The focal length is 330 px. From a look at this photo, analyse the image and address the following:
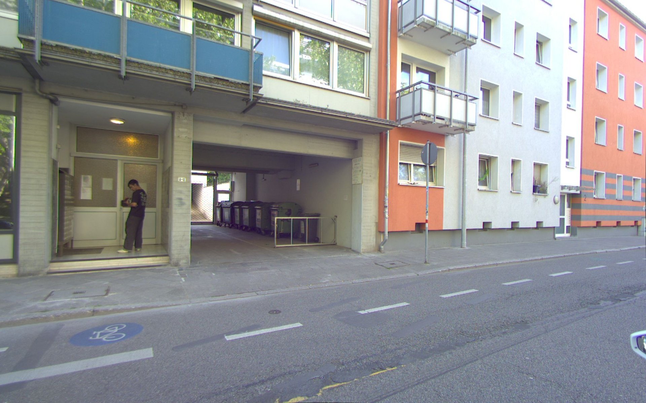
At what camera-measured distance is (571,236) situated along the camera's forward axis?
1625cm

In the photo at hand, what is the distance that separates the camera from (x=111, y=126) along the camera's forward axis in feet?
29.2

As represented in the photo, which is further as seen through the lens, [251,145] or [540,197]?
[540,197]

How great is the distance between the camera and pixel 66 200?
25.7ft

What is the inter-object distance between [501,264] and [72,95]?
10597 millimetres

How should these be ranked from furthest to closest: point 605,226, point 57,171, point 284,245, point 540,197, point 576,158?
point 605,226
point 576,158
point 540,197
point 284,245
point 57,171

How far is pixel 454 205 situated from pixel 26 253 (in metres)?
11.8

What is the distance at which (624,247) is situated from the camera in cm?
1372

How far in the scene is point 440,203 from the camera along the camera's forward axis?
1161 centimetres

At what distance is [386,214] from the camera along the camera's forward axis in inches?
400

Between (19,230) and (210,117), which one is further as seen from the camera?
(210,117)

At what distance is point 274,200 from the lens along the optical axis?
14.2m

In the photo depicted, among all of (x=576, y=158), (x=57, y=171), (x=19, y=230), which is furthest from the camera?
(x=576, y=158)

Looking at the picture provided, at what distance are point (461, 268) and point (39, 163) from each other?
936 centimetres

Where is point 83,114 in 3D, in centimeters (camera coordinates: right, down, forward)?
(-568, -202, 776)

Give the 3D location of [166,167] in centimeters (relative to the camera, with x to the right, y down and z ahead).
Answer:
(-372, -82, 773)

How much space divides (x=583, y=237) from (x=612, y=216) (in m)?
4.68

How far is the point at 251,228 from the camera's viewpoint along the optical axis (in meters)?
16.5

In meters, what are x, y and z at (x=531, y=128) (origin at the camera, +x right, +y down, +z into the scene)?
(9.02, -3.20, 14.51)

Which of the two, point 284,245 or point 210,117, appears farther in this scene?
point 284,245

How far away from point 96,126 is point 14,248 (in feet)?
12.7

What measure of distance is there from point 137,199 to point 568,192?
63.3 feet

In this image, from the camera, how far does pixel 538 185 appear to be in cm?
1508
